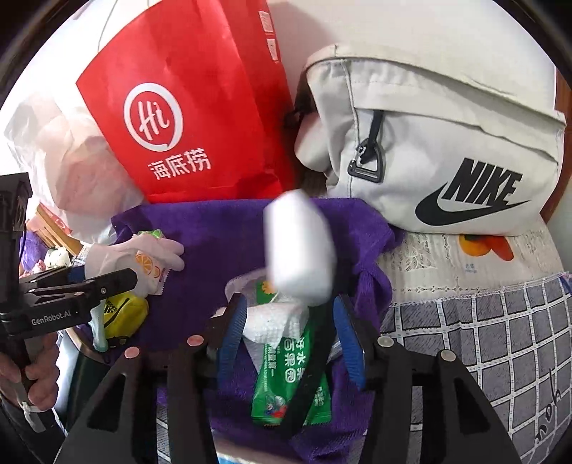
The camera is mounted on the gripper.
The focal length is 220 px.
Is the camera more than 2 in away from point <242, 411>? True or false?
true
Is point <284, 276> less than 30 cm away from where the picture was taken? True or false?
true
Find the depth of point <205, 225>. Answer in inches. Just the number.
10
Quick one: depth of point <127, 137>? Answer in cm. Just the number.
19
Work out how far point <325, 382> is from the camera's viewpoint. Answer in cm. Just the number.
12
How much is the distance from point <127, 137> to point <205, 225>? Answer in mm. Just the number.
153
